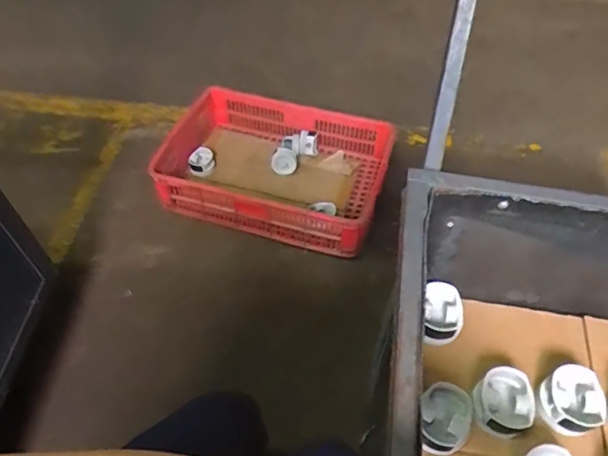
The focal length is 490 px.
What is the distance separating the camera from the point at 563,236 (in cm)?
61.4

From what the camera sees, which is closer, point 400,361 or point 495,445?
point 400,361

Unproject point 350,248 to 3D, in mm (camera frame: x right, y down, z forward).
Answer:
(121, 52, 1267)

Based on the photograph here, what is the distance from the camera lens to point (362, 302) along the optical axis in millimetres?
1374

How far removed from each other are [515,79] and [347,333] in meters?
0.957

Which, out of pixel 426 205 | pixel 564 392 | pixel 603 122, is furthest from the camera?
pixel 603 122

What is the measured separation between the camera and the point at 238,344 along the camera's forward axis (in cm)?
135.8

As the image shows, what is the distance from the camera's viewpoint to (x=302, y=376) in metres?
1.381

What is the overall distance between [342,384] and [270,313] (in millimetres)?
291

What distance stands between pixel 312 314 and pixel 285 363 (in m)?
0.160

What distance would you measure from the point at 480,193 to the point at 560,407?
0.294 meters

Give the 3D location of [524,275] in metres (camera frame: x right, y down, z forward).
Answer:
(0.334, 0.073, 0.735)

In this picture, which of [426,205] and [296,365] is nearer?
[426,205]

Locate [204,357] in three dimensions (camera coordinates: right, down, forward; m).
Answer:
(-0.275, 0.355, 1.334)

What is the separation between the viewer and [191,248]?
4.479 ft

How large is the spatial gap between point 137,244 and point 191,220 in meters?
0.166

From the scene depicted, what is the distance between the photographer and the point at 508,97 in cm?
155.7

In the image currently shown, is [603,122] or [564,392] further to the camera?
[603,122]

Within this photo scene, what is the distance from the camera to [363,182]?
1.479 m

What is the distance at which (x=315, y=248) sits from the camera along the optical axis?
4.303ft

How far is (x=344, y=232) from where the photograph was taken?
4.095ft

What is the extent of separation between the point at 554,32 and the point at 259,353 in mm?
1841

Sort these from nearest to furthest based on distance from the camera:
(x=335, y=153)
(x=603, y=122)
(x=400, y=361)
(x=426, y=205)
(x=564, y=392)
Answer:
(x=400, y=361) < (x=426, y=205) < (x=564, y=392) < (x=335, y=153) < (x=603, y=122)
